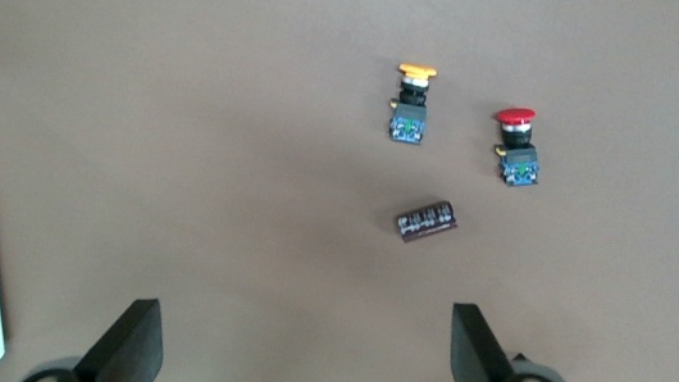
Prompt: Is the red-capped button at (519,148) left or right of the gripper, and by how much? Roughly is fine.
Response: right: 20 cm

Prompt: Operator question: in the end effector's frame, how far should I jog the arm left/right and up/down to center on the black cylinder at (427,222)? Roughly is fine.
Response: right: 10 cm, then down: 8 cm

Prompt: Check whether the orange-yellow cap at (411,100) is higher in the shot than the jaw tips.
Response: yes

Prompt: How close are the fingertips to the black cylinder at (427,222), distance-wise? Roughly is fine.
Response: about 39 cm

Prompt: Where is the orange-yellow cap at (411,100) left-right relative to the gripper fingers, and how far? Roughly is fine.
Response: right: 8 cm

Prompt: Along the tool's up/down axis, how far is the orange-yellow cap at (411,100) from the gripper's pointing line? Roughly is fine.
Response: up: 5 cm

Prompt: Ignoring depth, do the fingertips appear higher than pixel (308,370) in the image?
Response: yes

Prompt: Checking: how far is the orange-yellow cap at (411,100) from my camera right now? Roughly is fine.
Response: about 51 cm

